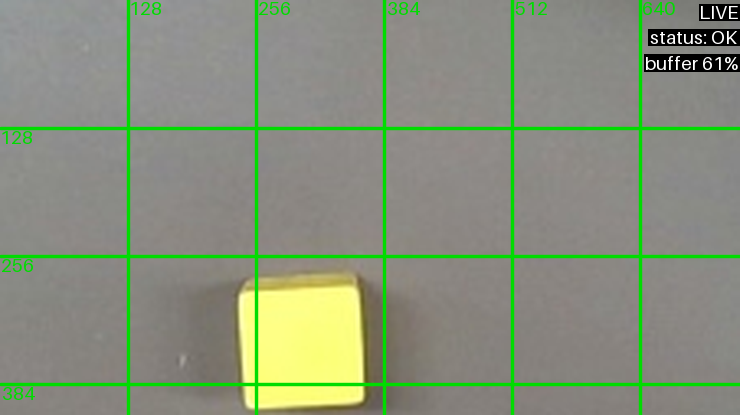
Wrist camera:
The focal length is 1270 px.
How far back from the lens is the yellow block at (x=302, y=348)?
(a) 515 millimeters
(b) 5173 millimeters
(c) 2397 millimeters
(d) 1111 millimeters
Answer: a
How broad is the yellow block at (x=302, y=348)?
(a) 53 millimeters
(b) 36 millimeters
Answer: a
